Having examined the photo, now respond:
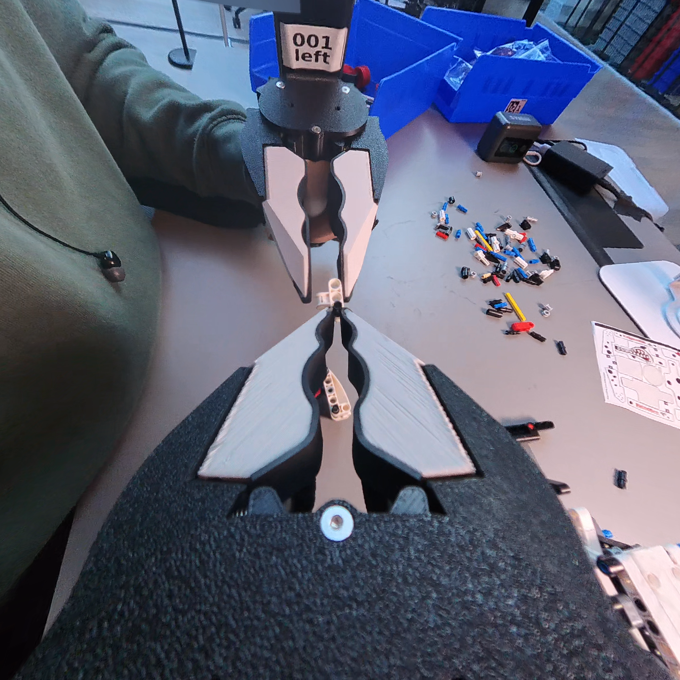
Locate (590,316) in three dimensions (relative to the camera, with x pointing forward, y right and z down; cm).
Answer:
(35.0, 30.7, -2.9)

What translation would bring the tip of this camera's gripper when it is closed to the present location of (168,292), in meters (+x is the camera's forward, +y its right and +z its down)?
(0.125, -0.167, -0.032)

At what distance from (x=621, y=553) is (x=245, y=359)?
0.901 ft

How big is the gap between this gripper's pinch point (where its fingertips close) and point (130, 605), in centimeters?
12.7

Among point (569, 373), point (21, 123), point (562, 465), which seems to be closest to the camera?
point (21, 123)

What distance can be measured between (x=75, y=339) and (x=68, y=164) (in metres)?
0.129

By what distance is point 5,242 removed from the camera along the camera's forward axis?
0.461 ft

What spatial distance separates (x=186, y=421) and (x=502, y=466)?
0.079m

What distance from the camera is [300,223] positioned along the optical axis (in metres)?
0.168

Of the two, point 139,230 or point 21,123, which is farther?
point 139,230

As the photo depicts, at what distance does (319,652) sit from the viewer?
0.126 ft

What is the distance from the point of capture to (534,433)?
9.68 inches

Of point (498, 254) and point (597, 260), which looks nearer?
point (498, 254)

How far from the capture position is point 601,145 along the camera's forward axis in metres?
1.201

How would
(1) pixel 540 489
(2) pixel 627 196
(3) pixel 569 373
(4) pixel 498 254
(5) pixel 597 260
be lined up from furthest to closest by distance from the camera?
(2) pixel 627 196 > (5) pixel 597 260 > (4) pixel 498 254 > (3) pixel 569 373 > (1) pixel 540 489

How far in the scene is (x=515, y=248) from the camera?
1.260ft

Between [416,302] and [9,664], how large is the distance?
38.2cm

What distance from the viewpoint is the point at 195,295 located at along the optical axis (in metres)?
0.281

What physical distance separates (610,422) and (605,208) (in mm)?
407

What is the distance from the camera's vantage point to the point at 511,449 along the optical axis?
0.069 m

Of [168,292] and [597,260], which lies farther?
[597,260]

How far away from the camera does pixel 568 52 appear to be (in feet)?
1.880

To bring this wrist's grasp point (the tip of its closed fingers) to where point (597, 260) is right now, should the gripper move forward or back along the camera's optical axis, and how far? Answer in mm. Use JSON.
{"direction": "forward", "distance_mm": 255}

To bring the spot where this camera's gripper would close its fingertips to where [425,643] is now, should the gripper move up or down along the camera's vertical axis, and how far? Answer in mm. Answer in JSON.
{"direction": "down", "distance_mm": 56}

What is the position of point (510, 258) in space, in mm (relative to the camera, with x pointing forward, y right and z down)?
(381, 228, -109)

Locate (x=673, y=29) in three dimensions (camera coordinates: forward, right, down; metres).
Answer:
(3.029, 3.537, -3.300)

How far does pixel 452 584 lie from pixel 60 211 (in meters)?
0.267
